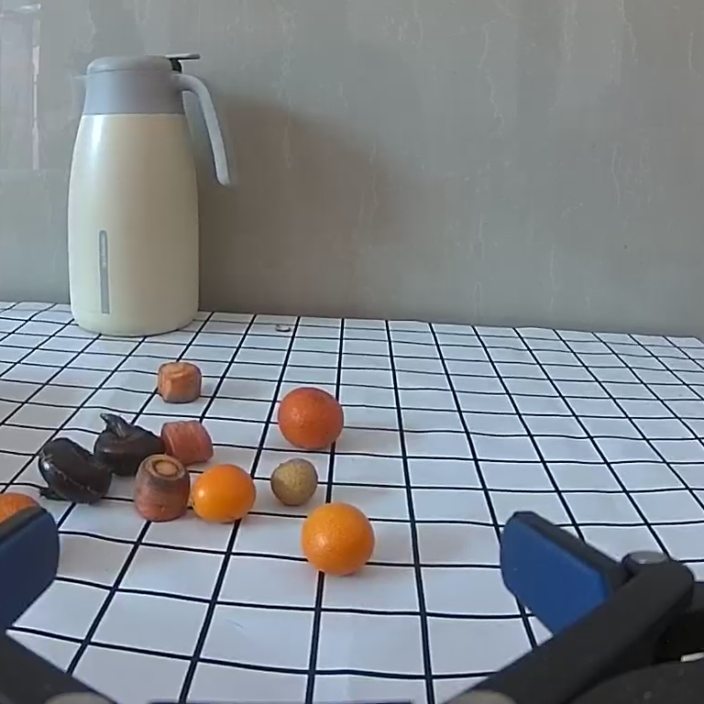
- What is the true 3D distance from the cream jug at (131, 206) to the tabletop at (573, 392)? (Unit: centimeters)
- 43.6 cm.
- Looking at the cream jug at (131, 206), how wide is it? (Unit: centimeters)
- 13.0 cm.
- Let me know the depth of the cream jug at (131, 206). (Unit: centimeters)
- 62.5 cm.
